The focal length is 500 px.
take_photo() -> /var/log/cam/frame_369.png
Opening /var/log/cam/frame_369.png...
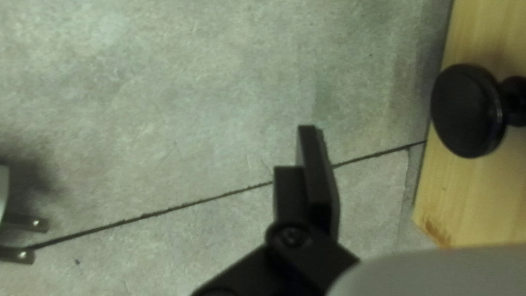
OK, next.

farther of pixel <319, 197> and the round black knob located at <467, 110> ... the round black knob located at <467, 110>
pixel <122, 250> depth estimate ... 7.5 inches
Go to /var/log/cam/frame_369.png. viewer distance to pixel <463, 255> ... 3.2 inches
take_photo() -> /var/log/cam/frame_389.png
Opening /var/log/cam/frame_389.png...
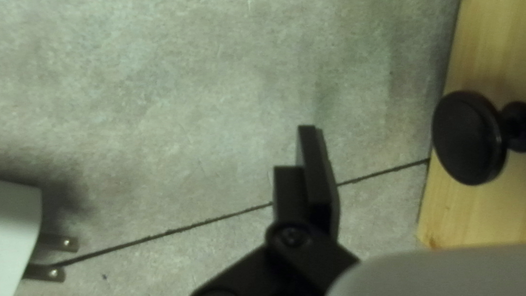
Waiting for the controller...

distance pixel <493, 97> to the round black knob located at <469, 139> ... 0.8 inches
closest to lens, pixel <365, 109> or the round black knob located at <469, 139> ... the round black knob located at <469, 139>
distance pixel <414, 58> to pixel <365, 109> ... 1.1 inches
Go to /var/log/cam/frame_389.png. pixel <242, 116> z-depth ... 7.1 inches
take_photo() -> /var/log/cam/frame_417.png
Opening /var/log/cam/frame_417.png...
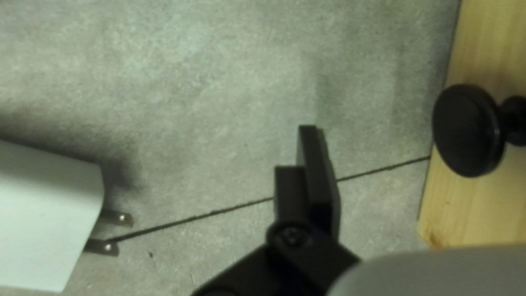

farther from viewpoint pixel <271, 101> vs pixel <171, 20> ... pixel <271, 101>
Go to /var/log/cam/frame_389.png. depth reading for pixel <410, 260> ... 3.2 inches
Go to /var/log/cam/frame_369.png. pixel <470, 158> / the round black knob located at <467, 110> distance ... 0.7 inches
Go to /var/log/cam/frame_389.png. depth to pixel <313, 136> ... 5.4 inches
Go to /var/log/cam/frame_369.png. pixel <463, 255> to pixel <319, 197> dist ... 1.5 inches
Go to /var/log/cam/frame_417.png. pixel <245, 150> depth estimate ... 7.5 inches
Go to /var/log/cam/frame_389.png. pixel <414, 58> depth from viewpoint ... 7.7 inches
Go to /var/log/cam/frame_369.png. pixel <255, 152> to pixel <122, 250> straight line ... 2.4 inches
